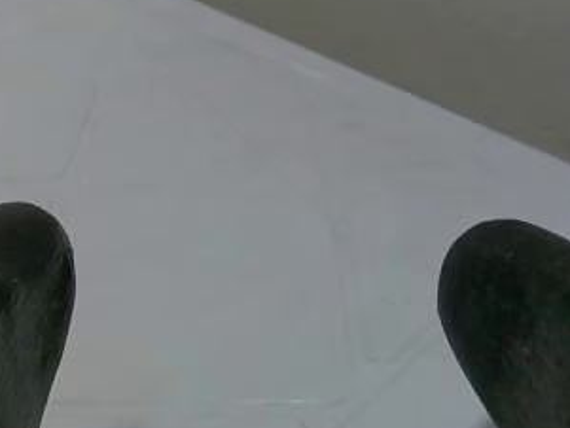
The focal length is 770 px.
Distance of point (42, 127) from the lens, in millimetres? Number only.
349
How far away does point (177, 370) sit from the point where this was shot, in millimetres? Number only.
237
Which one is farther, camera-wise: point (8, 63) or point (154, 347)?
point (8, 63)
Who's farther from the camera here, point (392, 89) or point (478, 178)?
point (392, 89)
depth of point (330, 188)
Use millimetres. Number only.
347
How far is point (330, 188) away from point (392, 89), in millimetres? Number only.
123
